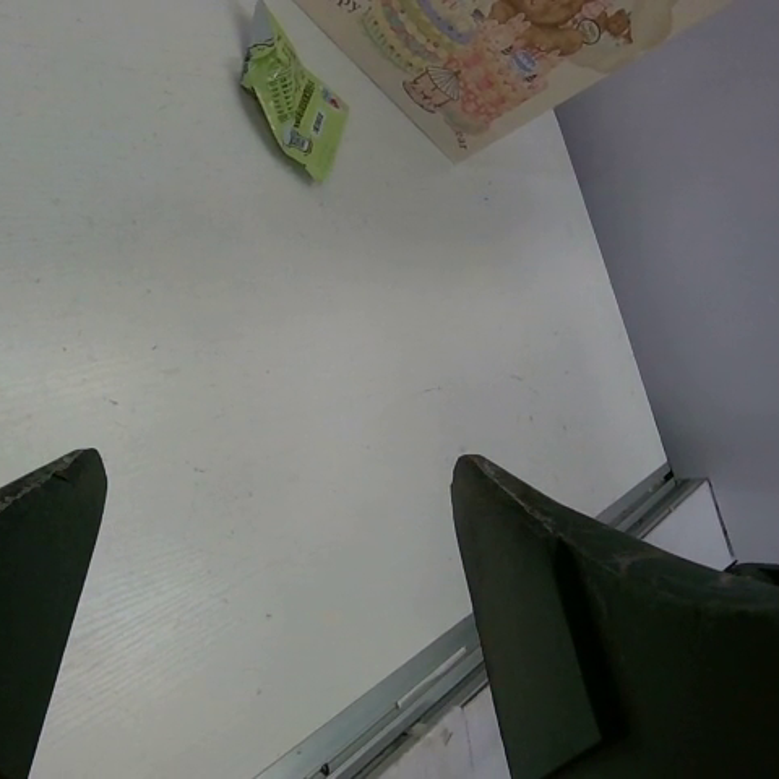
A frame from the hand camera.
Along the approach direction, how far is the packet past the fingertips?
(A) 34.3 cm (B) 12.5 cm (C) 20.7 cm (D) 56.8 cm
(A) 34.3 cm

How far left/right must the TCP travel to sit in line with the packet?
0.7 cm to the right.

